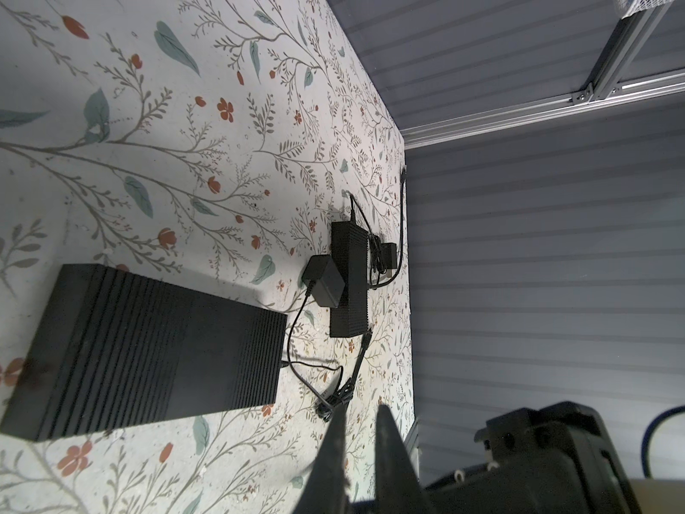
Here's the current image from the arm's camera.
Q1. I wonder if the power brick at (349, 276) is further away from the camera than pixel (377, 33).
A1. no

Q2. How far is it from pixel (377, 33) over to the power brick at (349, 276)? Tell me briefly.
A2. The estimated distance from the power brick at (349, 276) to pixel (377, 33) is 41.3 cm.

Q3. Pixel (180, 129) is it farther from camera than pixel (400, 458)?
A3. yes

Q4. If I drew a straight line from pixel (180, 129) to pixel (650, 215), how long would it be? Tell me briefly.
A4. The Euclidean distance from pixel (180, 129) to pixel (650, 215) measures 85.8 cm.

Q5. Which of pixel (617, 117) and pixel (272, 21) is at the greater distance from the camera? Tell me briefly.
A5. Between pixel (272, 21) and pixel (617, 117), the one that lies farther from the camera is pixel (617, 117).

Q6. Work out how far pixel (442, 411) is from pixel (272, 21). Tell me briefly.
A6. distance from pixel (442, 411) to pixel (272, 21) is roughly 82.1 cm

